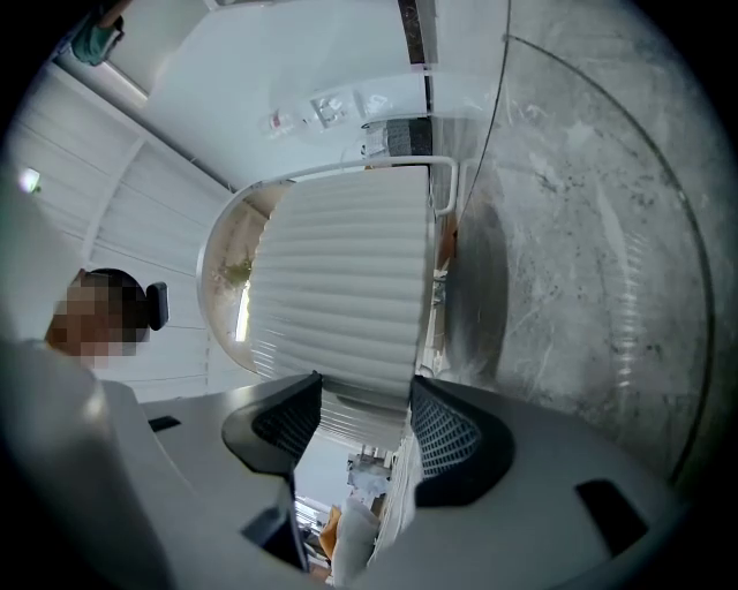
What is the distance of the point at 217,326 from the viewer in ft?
0.900

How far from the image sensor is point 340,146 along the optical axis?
141.7 cm

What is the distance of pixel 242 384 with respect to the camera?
8.520 ft

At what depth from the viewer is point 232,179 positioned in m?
1.874

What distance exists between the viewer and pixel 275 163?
64.68 inches

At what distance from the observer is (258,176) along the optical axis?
1881 millimetres

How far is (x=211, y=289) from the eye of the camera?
25.8 cm

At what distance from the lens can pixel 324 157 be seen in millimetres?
1563

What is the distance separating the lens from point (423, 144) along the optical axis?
33.73 inches
